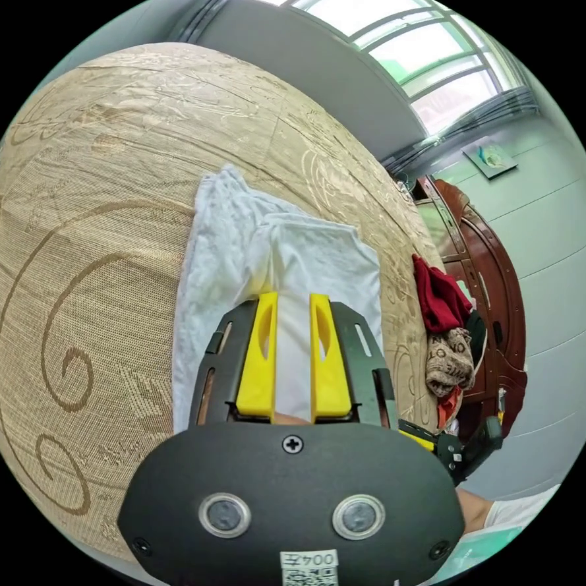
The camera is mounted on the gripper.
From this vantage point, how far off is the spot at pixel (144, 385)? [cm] 9.8
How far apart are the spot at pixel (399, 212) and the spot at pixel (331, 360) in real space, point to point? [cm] 98.3
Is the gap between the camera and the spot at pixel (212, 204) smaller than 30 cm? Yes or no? yes
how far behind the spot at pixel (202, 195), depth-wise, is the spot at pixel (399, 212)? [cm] 64.7
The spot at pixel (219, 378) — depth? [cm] 6.8
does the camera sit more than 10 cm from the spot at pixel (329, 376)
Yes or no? no
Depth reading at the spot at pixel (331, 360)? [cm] 7.7
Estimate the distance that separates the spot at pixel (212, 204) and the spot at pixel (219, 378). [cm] 14.8
